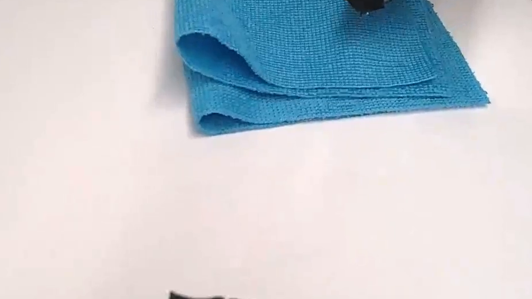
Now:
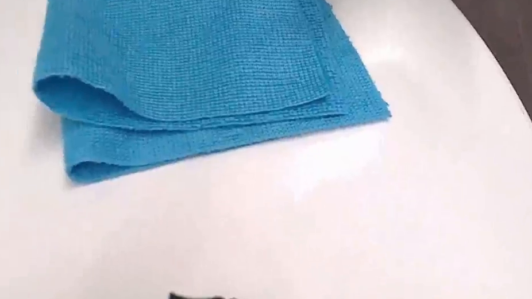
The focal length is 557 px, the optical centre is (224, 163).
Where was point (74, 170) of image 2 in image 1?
[203, 120]
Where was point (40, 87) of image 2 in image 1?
[181, 42]
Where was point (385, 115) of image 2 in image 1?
[483, 101]
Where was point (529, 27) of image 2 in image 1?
out of view
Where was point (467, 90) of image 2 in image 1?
out of view
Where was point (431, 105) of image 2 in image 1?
[527, 97]
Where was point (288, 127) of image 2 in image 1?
[397, 103]
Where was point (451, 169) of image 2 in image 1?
out of view
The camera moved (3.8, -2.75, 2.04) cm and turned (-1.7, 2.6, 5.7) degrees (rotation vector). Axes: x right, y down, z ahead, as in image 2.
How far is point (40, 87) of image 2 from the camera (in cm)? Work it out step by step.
Same point in image 1: (181, 42)
Lens distortion: small
Corrected for the turn = (181, 42) rotated by (1.7, -2.6, -5.7) degrees = (142, 30)
Disparity in x = 142 - 40 = 102 px
Pixels from centre = 142 - 224 = -82 px
Depth = (focal length · move right - pixels from centre · move ahead) / disparity = (557 · 3.8 - (-82) · 2.04) / 102 = (2116.6 - (-167.28)) / 102 = 2283.88 / 102 = 22.4 cm
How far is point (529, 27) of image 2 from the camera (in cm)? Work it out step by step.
Same point in image 1: out of view, so can't triangulate
Depth by eye ≈ 140.2 cm
